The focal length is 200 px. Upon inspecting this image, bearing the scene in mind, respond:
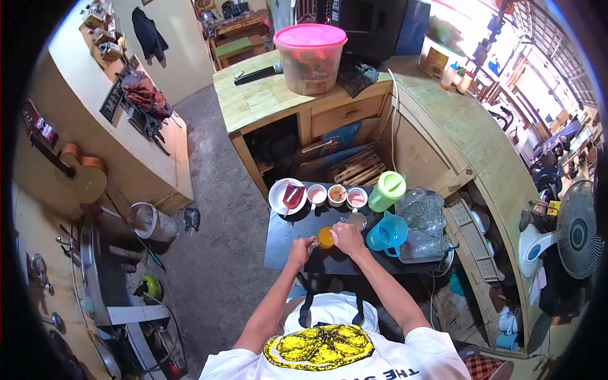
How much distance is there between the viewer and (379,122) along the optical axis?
1037mm

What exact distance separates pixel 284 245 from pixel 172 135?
5.463 feet

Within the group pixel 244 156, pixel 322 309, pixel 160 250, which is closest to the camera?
pixel 322 309

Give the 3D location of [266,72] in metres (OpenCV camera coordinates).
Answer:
(-0.210, -0.552, 0.770)

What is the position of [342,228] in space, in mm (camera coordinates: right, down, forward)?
(90, 109, 565)

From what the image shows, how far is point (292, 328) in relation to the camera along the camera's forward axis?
40.9 centimetres

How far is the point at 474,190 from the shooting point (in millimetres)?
776

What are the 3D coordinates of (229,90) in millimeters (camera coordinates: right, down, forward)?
(-382, -465, 752)

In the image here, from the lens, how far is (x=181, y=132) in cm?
178.6

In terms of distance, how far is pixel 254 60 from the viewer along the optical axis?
84.7 centimetres

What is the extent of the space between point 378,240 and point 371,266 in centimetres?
21.1

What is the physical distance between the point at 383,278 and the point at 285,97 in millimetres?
715

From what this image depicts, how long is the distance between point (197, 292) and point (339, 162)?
1.457m

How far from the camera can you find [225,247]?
1458 millimetres

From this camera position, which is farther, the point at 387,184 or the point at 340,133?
the point at 340,133

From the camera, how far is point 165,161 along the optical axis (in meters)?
1.300

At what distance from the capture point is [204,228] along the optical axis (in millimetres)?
1499

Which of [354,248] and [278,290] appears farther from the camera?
[354,248]

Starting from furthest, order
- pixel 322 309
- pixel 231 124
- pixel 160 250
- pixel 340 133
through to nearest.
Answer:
pixel 160 250, pixel 340 133, pixel 231 124, pixel 322 309

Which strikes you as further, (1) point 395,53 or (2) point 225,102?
(1) point 395,53

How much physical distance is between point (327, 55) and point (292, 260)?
0.695 metres

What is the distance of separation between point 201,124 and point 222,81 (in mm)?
1454

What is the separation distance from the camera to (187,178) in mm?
1581
